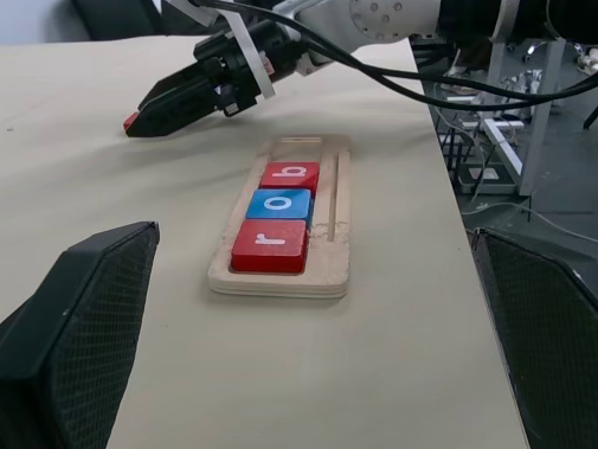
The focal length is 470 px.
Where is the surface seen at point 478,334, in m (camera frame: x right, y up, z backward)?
(0.066, -0.040, -0.174)

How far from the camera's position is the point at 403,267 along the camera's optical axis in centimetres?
20.9

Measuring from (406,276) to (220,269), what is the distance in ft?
0.263

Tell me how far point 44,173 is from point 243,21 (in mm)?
173

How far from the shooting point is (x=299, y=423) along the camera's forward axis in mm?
144

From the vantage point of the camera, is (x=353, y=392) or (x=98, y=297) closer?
(x=98, y=297)

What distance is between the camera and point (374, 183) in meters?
0.277

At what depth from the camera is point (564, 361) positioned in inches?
2.89

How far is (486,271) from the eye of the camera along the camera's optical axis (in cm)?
10.1

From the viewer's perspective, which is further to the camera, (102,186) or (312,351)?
(102,186)

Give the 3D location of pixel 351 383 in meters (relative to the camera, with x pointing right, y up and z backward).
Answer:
(0.017, -0.053, -0.158)

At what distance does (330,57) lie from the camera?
13.10 inches

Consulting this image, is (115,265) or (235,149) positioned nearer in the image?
(115,265)

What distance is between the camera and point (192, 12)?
0.319m

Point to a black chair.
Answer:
[111, 10]

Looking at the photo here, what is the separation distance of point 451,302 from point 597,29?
201 mm

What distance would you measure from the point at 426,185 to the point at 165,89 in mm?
206

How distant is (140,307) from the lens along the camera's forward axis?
0.298ft
